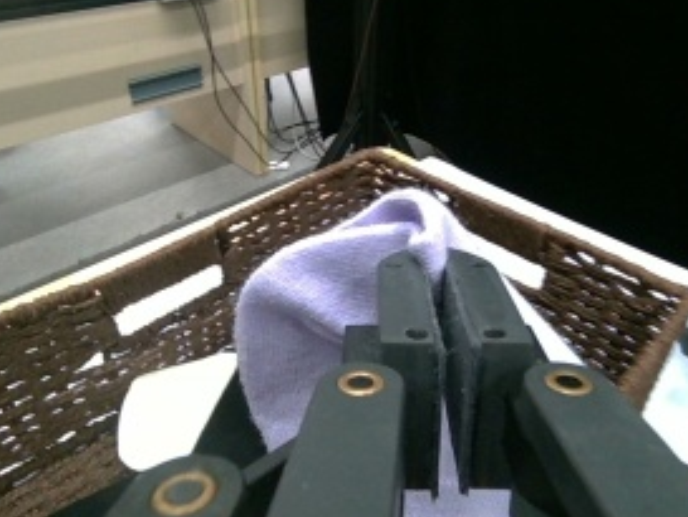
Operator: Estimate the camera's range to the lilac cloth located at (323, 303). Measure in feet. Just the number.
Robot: 0.4
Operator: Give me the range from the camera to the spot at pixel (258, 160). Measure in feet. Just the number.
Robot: 6.3
